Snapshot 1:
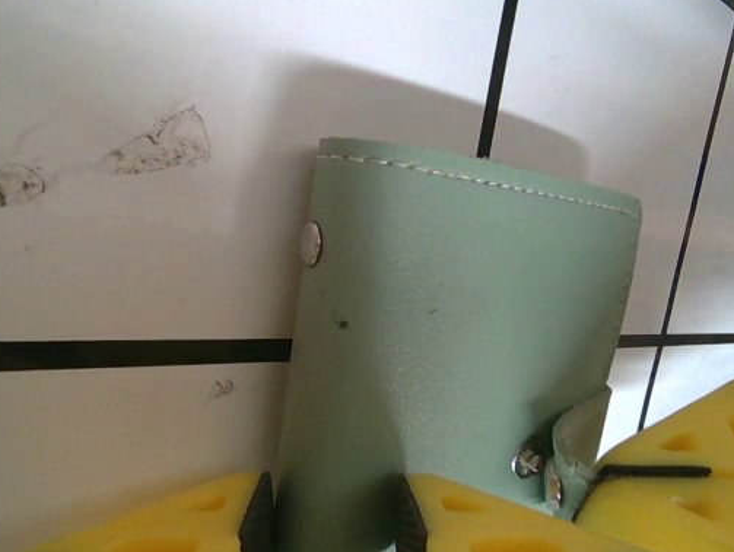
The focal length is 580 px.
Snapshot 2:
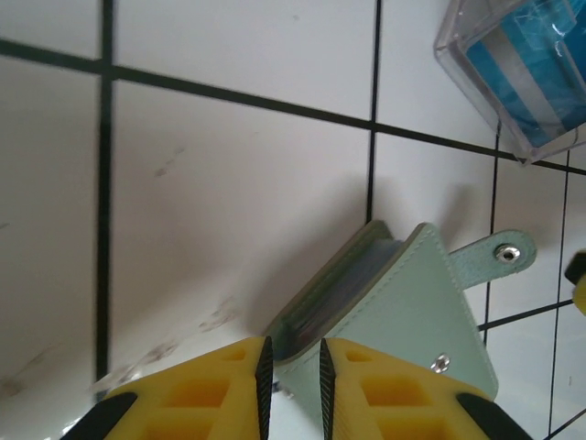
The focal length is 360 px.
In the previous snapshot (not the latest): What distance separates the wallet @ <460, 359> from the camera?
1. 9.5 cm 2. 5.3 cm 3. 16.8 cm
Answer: 1
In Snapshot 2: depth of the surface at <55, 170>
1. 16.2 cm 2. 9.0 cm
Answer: 2
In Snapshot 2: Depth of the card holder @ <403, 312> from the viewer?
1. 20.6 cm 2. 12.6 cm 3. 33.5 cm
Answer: 2
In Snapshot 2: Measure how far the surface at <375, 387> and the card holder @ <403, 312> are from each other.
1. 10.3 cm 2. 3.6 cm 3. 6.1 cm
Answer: 3
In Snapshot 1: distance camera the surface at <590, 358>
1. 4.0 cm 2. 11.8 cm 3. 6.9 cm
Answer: 2
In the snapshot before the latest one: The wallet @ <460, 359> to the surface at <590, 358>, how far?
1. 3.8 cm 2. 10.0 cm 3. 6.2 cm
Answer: 1
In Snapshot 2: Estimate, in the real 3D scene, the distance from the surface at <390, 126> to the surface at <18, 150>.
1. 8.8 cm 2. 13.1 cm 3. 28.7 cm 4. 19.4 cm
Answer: 2
